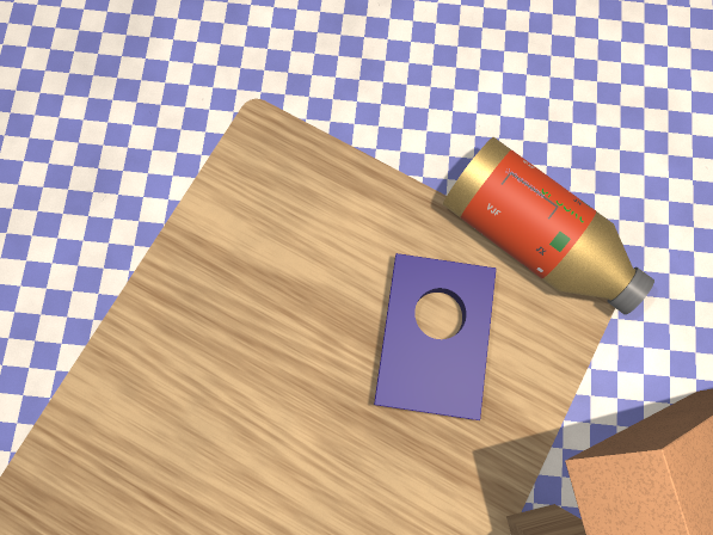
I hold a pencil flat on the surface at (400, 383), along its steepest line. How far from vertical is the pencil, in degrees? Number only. 90
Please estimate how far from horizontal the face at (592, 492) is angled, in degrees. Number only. 45
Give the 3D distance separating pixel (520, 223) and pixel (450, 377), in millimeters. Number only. 109
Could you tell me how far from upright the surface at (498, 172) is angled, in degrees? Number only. 89
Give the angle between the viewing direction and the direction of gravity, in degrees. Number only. 11
